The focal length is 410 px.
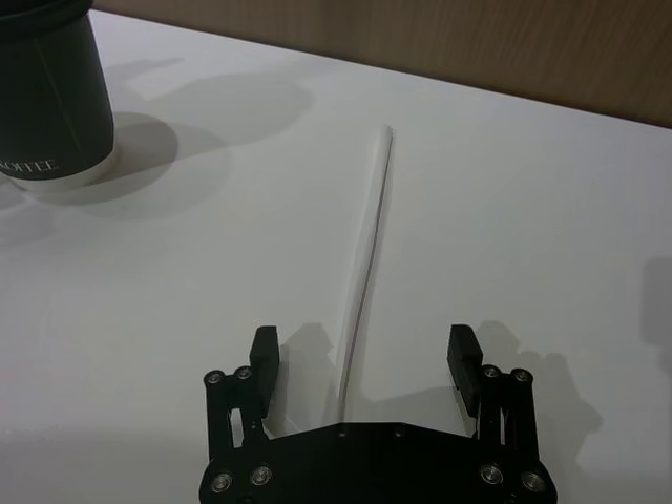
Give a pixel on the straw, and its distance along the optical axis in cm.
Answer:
(373,210), 24.5 cm

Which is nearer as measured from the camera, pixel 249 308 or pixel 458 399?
pixel 458 399

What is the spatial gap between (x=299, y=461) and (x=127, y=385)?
3.90 inches

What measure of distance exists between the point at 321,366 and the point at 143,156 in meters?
0.179

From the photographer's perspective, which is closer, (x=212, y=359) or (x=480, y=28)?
(x=212, y=359)

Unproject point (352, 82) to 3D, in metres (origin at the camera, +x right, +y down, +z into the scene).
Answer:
(0.012, -0.140, 0.339)

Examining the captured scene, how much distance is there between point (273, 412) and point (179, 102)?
24.1 cm

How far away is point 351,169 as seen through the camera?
0.884ft

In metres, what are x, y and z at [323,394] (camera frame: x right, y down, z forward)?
(-0.006, 0.060, 0.173)

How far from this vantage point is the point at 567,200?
26.8 cm

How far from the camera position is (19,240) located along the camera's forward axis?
0.689ft

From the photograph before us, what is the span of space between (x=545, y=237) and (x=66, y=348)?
0.255 m

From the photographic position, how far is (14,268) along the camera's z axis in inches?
7.85

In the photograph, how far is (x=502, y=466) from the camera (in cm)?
10.3

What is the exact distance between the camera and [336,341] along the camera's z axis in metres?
0.190

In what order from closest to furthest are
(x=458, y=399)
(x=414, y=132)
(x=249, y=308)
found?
(x=458, y=399) → (x=249, y=308) → (x=414, y=132)

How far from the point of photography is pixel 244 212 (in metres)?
0.237

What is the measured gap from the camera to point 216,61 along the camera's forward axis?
13.69 inches
